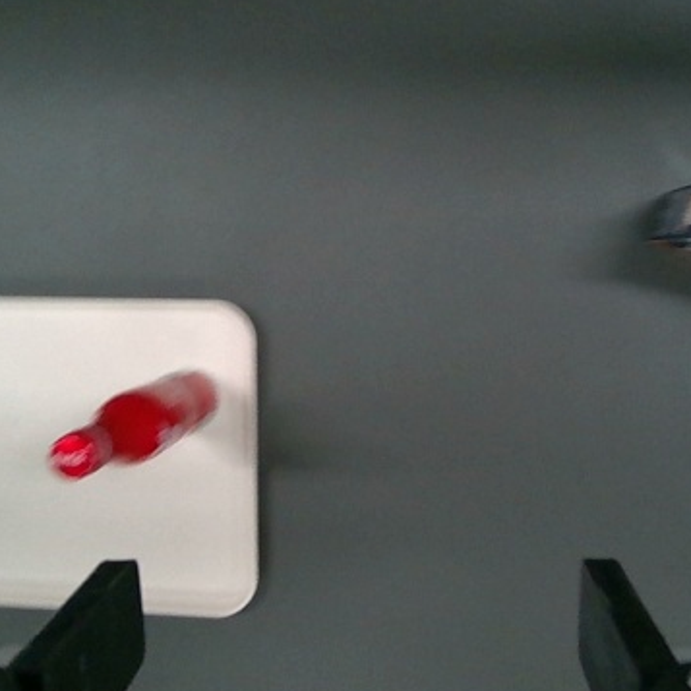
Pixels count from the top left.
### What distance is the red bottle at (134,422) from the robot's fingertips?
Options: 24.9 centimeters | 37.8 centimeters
37.8 centimeters

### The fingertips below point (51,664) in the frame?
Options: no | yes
no

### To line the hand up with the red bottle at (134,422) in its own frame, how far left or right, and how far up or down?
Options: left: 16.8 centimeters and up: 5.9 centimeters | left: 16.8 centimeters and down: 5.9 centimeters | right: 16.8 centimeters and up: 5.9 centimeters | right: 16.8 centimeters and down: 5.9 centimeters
left: 16.8 centimeters and down: 5.9 centimeters

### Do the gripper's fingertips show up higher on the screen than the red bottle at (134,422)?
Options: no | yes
no

